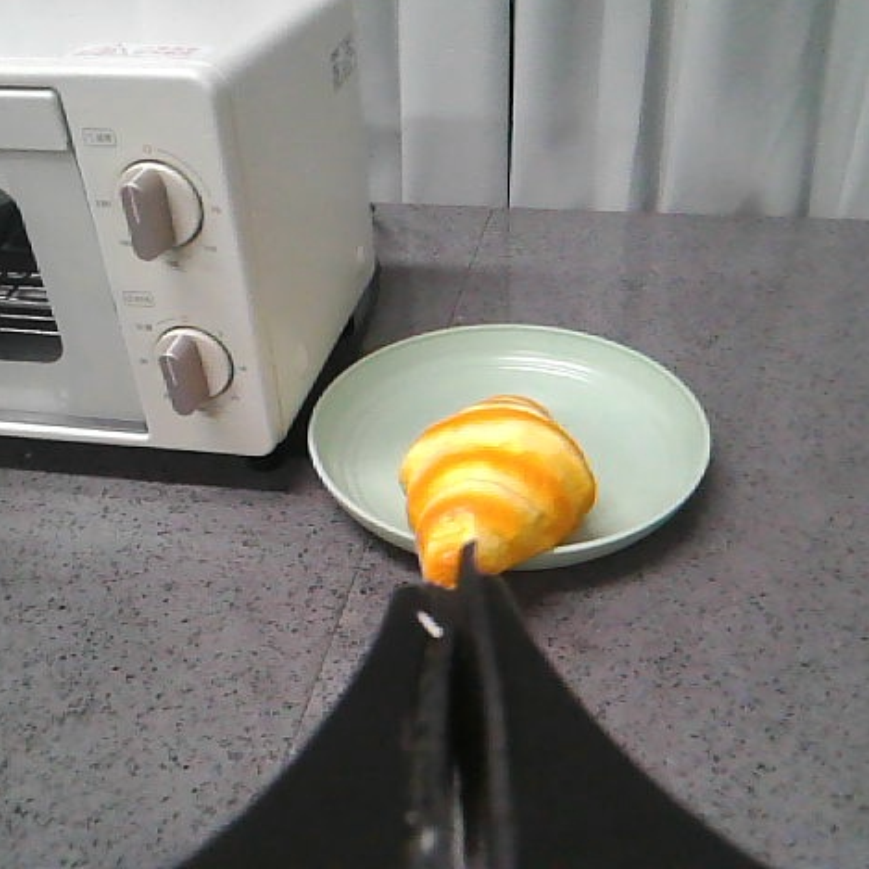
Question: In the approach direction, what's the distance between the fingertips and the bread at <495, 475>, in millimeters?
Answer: I'd say 226 mm.

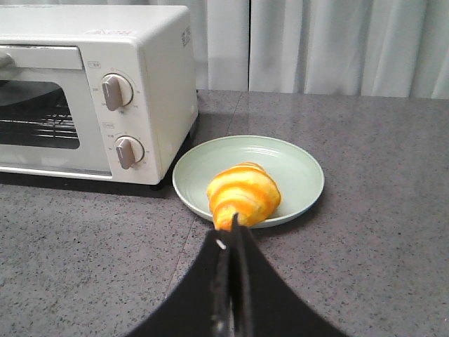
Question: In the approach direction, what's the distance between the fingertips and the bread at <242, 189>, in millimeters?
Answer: I'd say 228 mm.

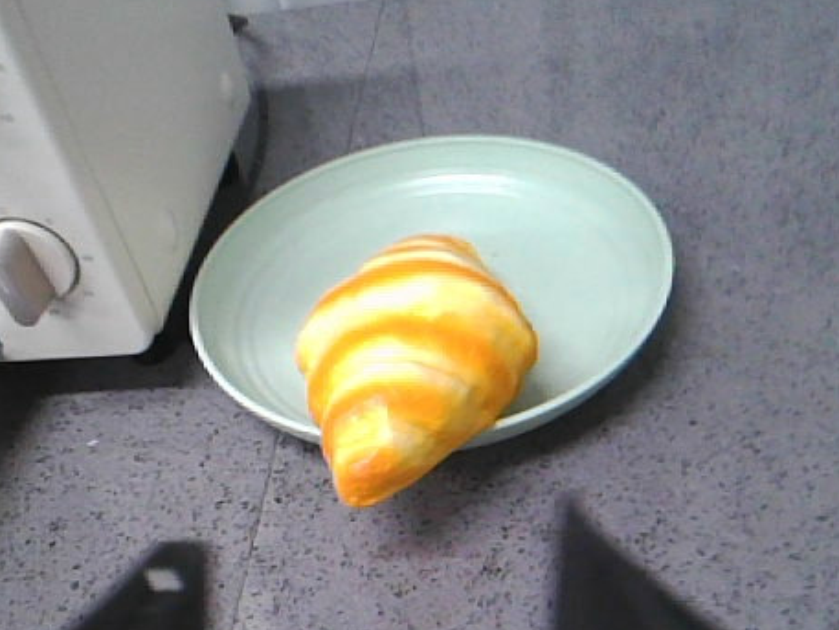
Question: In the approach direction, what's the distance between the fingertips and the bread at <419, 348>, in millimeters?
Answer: I'd say 167 mm.

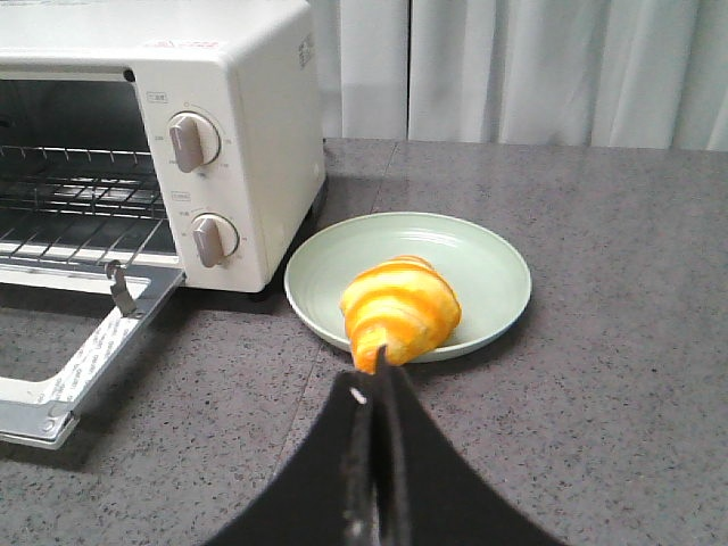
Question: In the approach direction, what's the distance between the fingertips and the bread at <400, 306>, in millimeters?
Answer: I'd say 225 mm.

